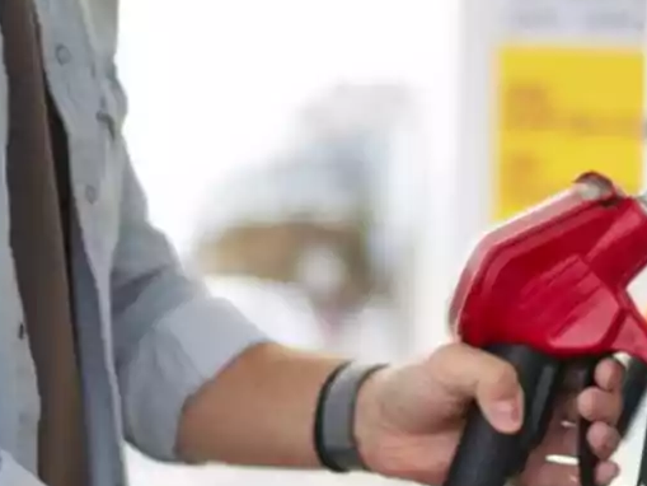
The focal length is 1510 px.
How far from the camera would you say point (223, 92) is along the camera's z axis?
9.68ft

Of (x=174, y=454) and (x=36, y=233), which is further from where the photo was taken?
(x=174, y=454)

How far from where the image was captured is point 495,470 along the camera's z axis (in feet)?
2.26

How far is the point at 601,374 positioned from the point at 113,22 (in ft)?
1.82

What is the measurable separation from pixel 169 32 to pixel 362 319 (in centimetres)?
75

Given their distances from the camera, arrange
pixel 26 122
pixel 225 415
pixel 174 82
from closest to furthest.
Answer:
pixel 26 122 → pixel 225 415 → pixel 174 82

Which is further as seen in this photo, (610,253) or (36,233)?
(36,233)

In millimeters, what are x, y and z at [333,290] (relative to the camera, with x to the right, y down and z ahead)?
(22, 100, 3180)

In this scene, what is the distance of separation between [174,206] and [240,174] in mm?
159

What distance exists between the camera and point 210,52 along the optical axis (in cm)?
293

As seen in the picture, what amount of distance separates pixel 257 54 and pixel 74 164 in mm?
2046

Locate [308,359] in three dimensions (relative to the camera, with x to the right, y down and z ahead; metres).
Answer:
(-0.01, 0.08, 1.04)

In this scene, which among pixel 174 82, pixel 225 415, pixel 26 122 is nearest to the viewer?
pixel 26 122

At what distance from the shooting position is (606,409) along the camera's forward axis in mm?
722

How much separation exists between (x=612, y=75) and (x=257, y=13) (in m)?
0.70

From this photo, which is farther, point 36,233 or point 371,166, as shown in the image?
point 371,166

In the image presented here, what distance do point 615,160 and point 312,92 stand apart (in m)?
0.64

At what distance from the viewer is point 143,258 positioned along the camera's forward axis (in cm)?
113

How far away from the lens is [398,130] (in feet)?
10.4

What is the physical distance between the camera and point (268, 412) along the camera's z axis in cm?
103

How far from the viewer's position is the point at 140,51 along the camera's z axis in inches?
113

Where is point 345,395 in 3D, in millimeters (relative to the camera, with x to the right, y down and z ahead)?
(14, 100, 996)

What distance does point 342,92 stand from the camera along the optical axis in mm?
3083
